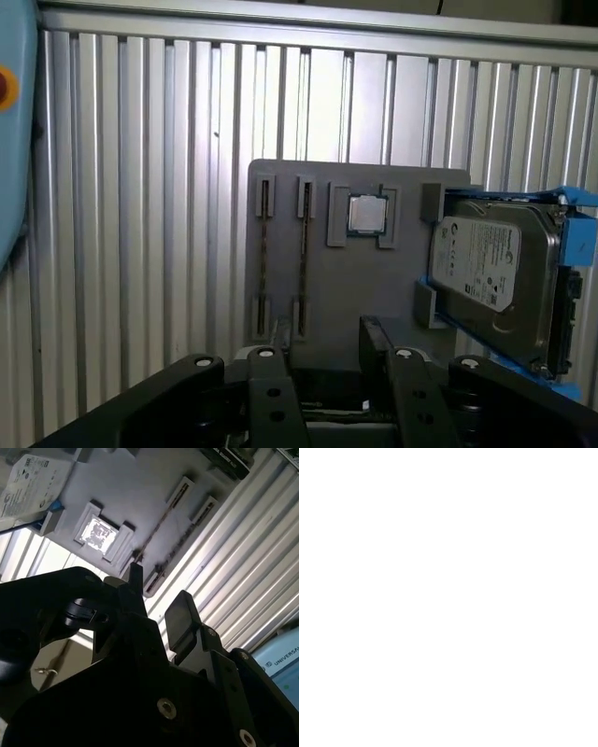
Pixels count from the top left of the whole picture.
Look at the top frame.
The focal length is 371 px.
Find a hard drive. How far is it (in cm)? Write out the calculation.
Position in the image: (491, 270)
Opposite edges: (499, 353), (510, 200)
Size in the image = √((510 - 499)² + (353 - 200)²) = 153 px
Actual size ≈ 10.2 cm
Distance = focal length · actual size / size in the image = 371 · 10.2 / 153 = 24.7 cm
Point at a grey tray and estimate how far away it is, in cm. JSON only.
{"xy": [392, 309], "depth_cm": 35.2}
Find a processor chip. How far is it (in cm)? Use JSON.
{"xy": [366, 215], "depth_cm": 32.9}
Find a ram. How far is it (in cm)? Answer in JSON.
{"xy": [304, 257], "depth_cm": 33.7}
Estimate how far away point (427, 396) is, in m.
0.089
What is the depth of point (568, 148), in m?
0.356
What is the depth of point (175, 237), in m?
0.338
